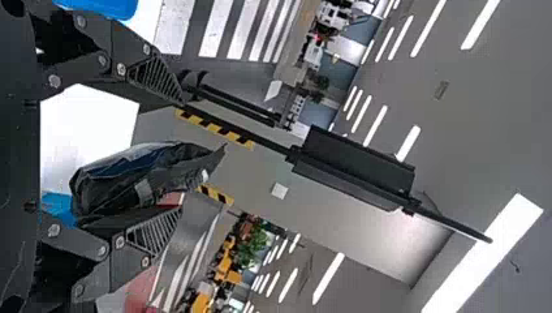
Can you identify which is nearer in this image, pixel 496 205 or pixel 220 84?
pixel 496 205

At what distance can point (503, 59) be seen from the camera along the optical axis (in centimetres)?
275.4

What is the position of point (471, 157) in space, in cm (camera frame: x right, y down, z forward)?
(181.7, 2.1, 260.1)

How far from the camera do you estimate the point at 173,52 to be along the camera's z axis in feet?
6.523

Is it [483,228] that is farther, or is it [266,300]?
[266,300]

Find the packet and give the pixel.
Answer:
[139, 179]

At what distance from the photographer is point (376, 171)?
1.690 m

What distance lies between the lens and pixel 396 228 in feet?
7.926

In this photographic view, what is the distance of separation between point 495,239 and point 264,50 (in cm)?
374.9

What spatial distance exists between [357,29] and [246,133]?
850.2cm

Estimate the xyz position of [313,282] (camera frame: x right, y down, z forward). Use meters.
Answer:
(0.623, 2.179, 4.800)

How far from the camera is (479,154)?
251.2cm

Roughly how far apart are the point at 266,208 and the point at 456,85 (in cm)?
282.2

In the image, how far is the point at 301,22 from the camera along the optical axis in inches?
234.25

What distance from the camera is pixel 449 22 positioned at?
4.490 meters

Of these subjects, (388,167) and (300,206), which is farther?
(300,206)

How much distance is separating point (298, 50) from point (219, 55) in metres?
3.587

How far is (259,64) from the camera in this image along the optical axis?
4412 millimetres
